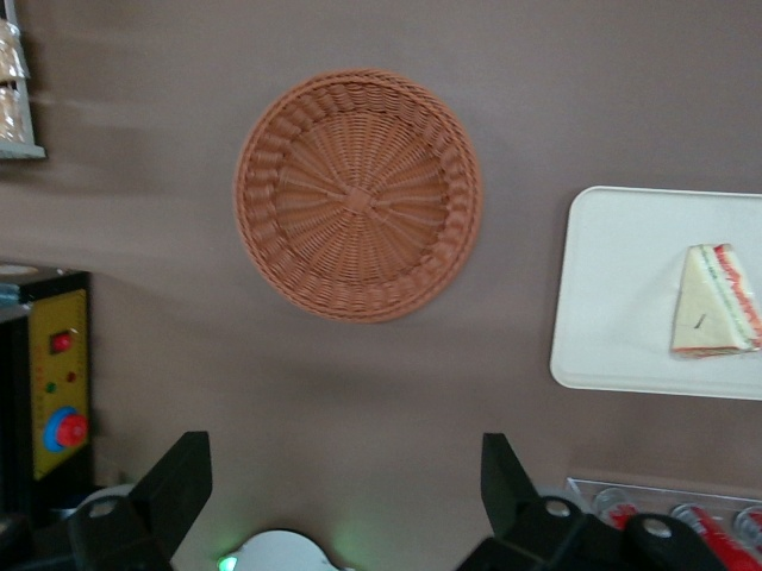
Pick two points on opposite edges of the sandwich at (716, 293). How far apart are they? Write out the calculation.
Real span ≈ 13.9 cm
Edge pixels: (716, 245), (716, 353)
Apparent span = 353 − 245 = 108 px
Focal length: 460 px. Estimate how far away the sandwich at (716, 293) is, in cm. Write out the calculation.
Distance from the camera = focal length × real span / apparent span = 460 × 13.9 / 108 = 59.2 cm
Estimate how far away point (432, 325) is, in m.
0.619
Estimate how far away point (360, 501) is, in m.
0.676
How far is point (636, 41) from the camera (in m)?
0.541
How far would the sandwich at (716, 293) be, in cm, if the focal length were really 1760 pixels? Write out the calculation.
Distance from the camera = focal length × real span / apparent span = 1760 × 13.9 / 108 = 226.5 cm
